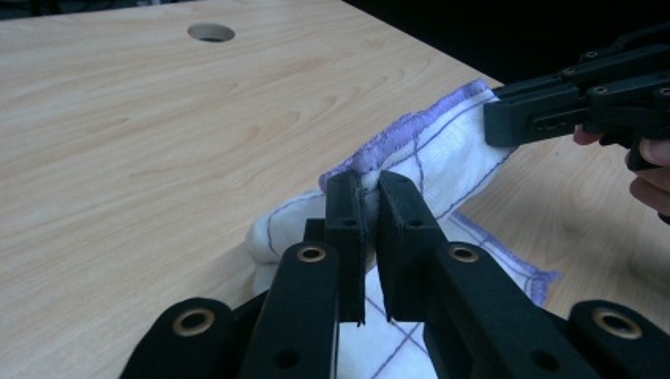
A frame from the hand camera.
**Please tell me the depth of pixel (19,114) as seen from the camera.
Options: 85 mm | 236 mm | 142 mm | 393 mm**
236 mm

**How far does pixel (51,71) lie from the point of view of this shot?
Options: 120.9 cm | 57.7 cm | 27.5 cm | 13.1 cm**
27.5 cm

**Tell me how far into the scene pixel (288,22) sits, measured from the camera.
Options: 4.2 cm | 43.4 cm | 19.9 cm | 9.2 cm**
43.4 cm

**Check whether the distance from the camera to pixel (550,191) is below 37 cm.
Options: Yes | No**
Yes

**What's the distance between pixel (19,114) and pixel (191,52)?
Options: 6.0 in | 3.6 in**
6.0 in

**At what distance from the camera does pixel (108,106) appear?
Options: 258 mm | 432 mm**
258 mm

